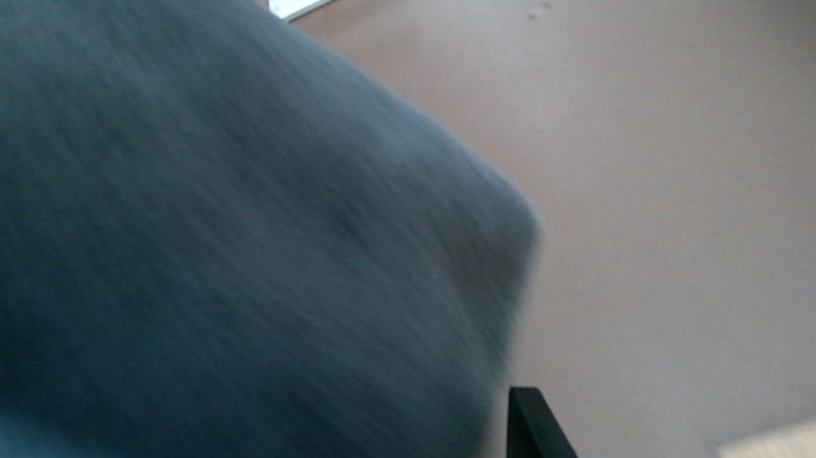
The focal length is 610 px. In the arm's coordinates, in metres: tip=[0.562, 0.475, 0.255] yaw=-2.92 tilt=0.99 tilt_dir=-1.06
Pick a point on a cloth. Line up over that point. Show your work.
Cloth: at (152, 206)
Going straight down, the gripper lands at: (333, 398)
Error right in the picture ~ 0.003 m
Error up in the picture ~ 0.000 m
Picture right, in the arm's axes = (cos(yaw), sin(yaw)) = (cos(-2.92), sin(-2.92)) = (-0.976, -0.220)
Picture up, in the arm's axes = (-sin(yaw), cos(yaw)) = (0.220, -0.976)
Move = error right * picture right + error up * picture up = 0.003 * (-0.976, -0.220) + 0.000 * (0.220, -0.976) = (-0.003, -0.001) m
Goal = tip + move = (0.562, 0.475) + (-0.003, -0.001) = (0.559, 0.474) m
Distance to move = sqrt((-0.003)**2 + (-0.001)**2) = 0.003 m
Lined up already (within 0.02 m)? 0.003 < 0.02, so yes
